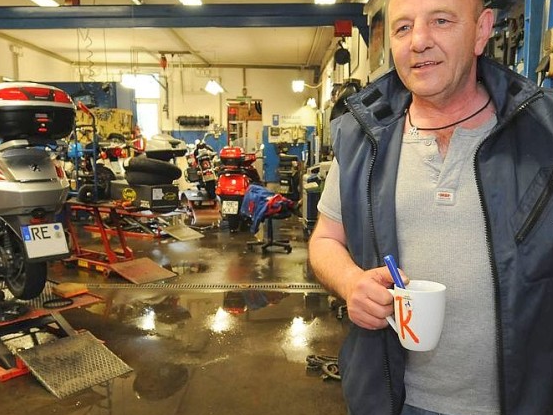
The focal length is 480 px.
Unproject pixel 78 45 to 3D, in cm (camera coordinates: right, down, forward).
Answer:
(-519, -424, 1299)

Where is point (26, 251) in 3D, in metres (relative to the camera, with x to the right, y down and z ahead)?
(-1.50, 0.27, 2.94)

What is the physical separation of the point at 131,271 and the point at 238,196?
2.40 meters

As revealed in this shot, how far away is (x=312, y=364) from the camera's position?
10.1 ft

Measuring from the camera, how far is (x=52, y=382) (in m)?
2.76

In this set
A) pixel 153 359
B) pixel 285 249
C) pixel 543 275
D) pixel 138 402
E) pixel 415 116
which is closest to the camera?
pixel 543 275

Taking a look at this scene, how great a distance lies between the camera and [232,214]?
24.1ft

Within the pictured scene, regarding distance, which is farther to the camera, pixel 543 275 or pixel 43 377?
pixel 43 377

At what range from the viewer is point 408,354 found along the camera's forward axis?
107 cm

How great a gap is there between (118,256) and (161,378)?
121 inches

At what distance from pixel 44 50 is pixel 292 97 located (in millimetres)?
7304

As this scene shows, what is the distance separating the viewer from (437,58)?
1025mm

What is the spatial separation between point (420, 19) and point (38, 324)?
3.26 meters

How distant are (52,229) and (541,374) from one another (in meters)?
2.90

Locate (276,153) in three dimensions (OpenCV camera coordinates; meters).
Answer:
(0.01, -1.60, 14.46)

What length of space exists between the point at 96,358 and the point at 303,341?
4.62 ft

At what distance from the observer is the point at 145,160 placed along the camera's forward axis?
18.9ft

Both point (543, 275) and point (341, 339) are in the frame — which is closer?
point (543, 275)

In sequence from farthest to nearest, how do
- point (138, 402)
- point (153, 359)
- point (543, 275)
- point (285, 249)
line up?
point (285, 249)
point (153, 359)
point (138, 402)
point (543, 275)

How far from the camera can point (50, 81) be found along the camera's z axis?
1395 centimetres

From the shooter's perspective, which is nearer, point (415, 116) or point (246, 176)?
point (415, 116)

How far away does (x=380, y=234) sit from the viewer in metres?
1.03

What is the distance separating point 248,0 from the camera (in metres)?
9.09
